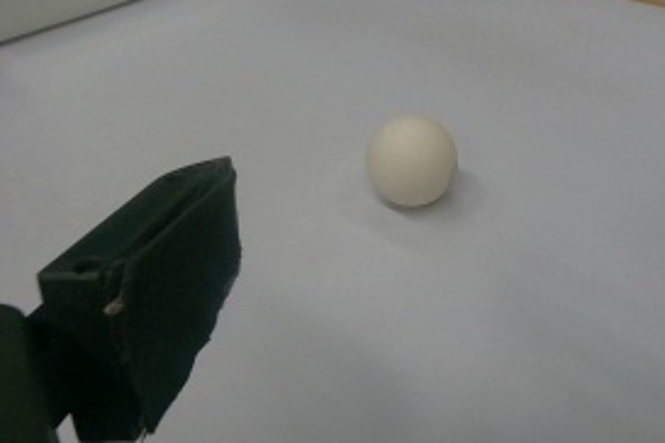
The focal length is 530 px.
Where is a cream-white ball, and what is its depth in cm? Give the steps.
Position in the image: (410, 156)
Edge pixels: (369, 161), (456, 161)
Size in the image = 456 - 369 = 87 px
Actual size ≈ 3.7 cm
Depth = focal length · actual size / size in the image = 530 · 3.7 / 87 = 22.5 cm
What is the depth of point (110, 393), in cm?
6.3
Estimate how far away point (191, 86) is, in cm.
33.1
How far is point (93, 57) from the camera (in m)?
0.365
